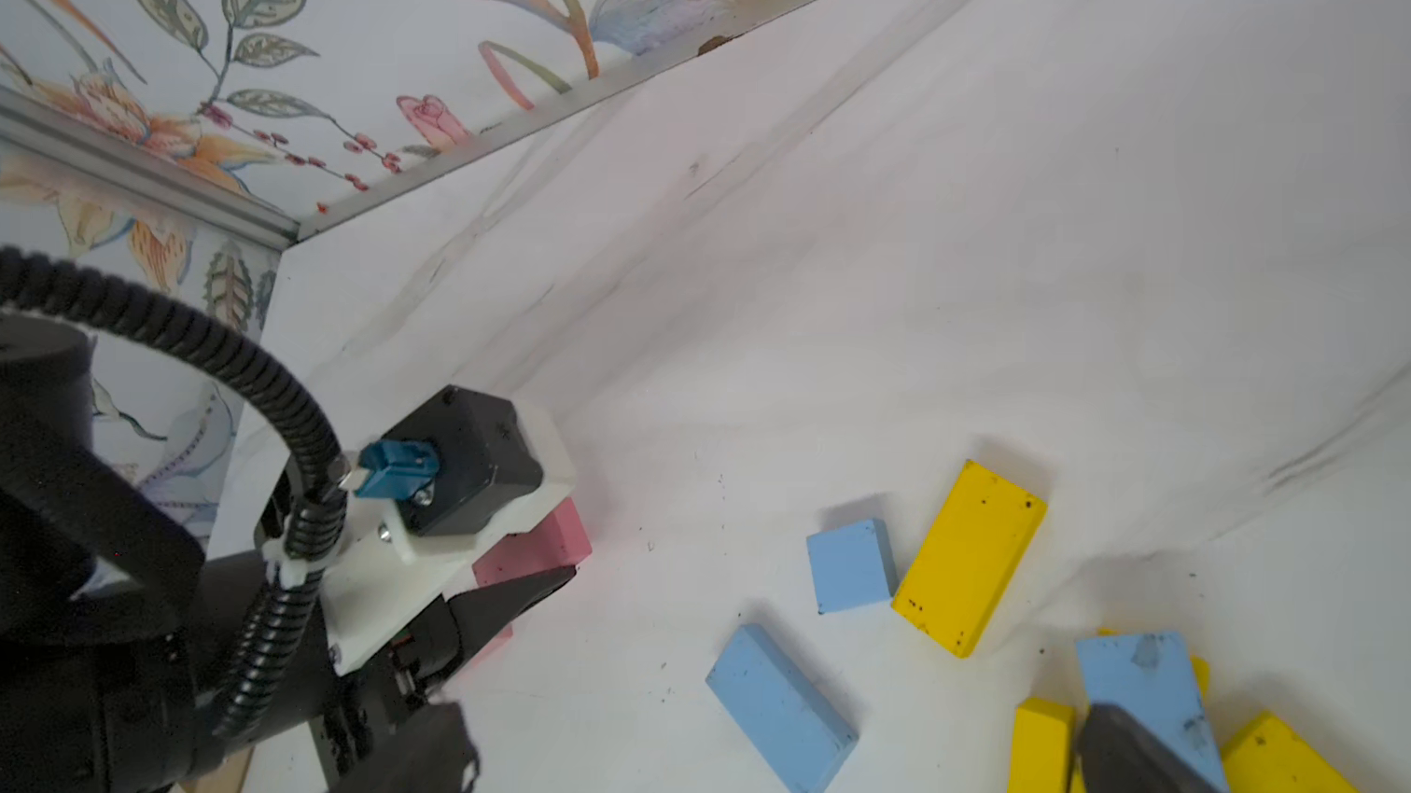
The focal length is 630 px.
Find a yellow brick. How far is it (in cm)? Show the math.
Position in the image: (988, 521)
Edges: (927, 634), (1009, 482)
Size in the image = √((1009 − 927)² + (634 − 482)²) = 173 px
Real size ≈ 6.0 cm
Distance = focal length × real size ÷ size in the image = 630 × 6.0 ÷ 173 = 21.8 cm
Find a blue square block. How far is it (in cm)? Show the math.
Position in the image: (852, 556)
Edges: (813, 574), (891, 557)
Size in the image = √((891 − 813)² + (574 − 557)²) = 80 px
Real size ≈ 3.3 cm
Distance = focal length × real size ÷ size in the image = 630 × 3.3 ÷ 80 = 26.0 cm
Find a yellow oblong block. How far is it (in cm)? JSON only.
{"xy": [1287, 785], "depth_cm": 17.2}
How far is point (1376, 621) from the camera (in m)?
0.183
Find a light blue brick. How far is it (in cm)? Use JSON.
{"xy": [1138, 676], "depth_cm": 18.2}
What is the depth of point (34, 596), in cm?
14.8
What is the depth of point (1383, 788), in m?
0.174
